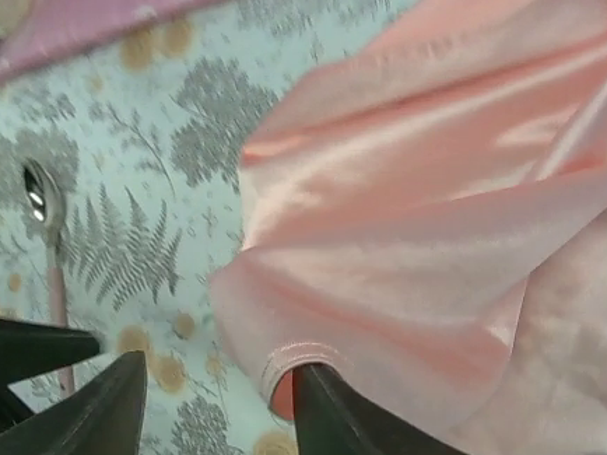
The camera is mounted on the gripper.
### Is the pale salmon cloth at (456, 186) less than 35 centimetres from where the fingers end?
yes

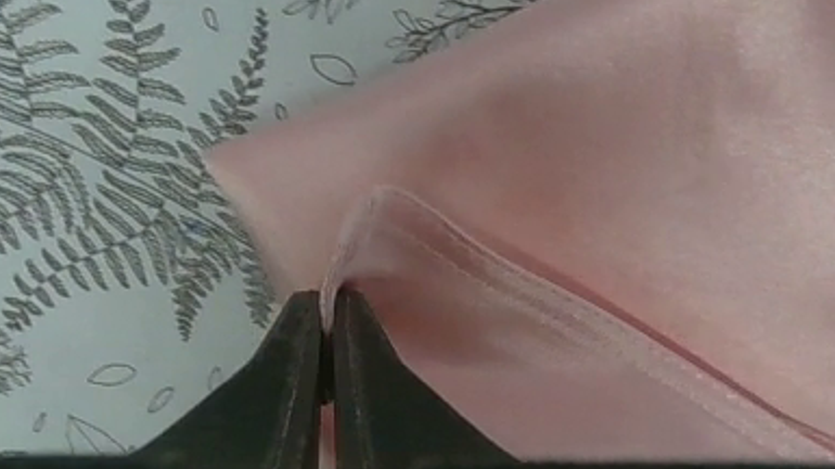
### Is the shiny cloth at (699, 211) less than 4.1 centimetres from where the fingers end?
no

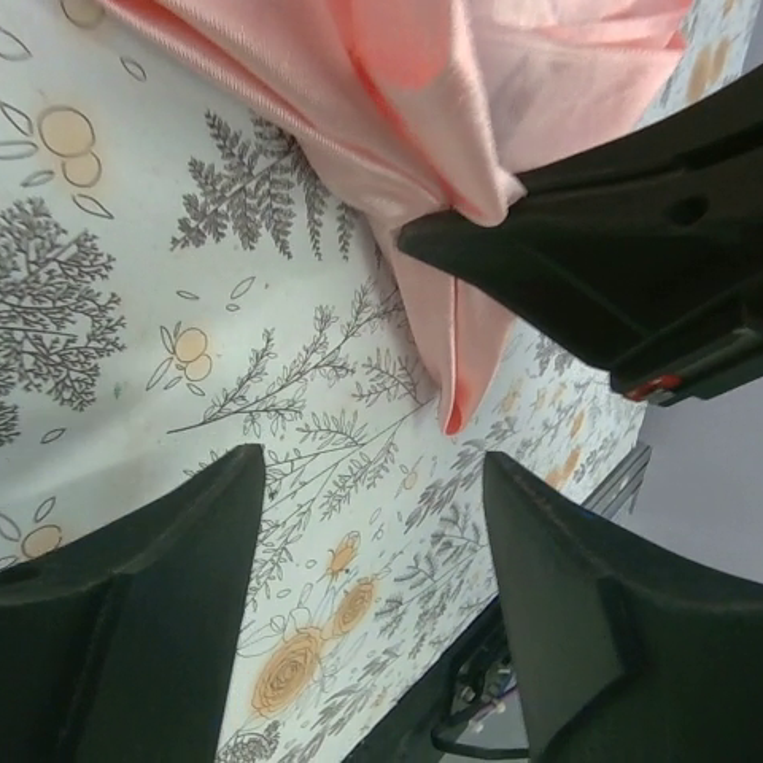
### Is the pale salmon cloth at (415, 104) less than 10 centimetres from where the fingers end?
yes

